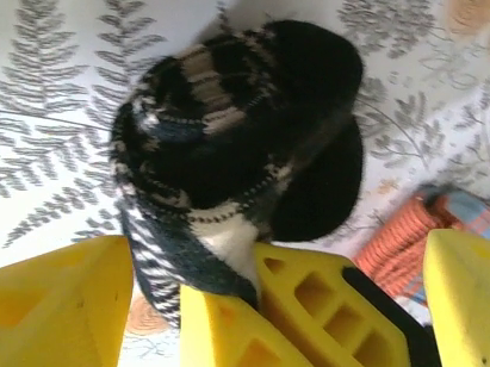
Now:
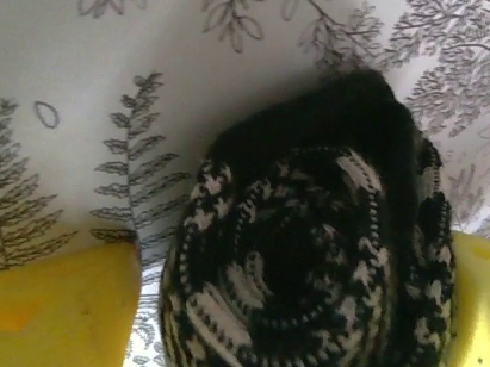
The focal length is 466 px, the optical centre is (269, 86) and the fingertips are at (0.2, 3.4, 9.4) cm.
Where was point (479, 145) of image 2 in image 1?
[425, 74]
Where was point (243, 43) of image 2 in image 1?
out of view
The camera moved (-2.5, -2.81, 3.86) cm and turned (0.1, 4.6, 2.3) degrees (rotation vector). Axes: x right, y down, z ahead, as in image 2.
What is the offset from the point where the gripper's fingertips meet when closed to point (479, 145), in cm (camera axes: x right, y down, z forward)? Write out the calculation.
Same point in image 1: (425, 74)
Lens distortion: small
With the camera's turn undone = (425, 74) rotated by (-0.1, -4.6, -2.3) degrees = (384, 70)
Shift in x = 384 - 479 = -95 px
Pixels from centre = 384 - 269 = 115 px
Depth = (focal length * move right - pixels from centre * move ahead) / shift = (466 * (-2.5) - 115 * 3.86) / (-95) = (-1165 - 443.9) / (-95) = -1608.9 / (-95) = 16.9 cm
Right of the camera = (x - centre x) * depth / focal length = (479 - 269) * 16.9 / 466 = 7.6 cm
Down from the camera = (y - centre y) * depth / focal length = (145 - 86) * 16.9 / 466 = 2.1 cm
Offset = (right, down, depth) - fingertips = (7.6, 2.1, 16.9) - (0.2, 3.4, 9.4) = (7.4, -1.3, 7.5) cm
Between the fingers? no
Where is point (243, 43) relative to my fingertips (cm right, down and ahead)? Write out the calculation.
Same point in image 1: out of view, so can't triangulate
Depth by eye: about 7.7 cm
Right of the camera = (x - centre x) * depth / focal length = (243 - 269) * 7.7 / 466 = -0.4 cm
Down from the camera = (y - centre y) * depth / focal length = (43 - 86) * 7.7 / 466 = -0.7 cm
Offset = (right, down, depth) - fingertips = (-0.4, -0.7, 7.7) - (0.2, 3.4, 9.4) = (-0.6, -4.1, -1.7) cm
Between the fingers? no
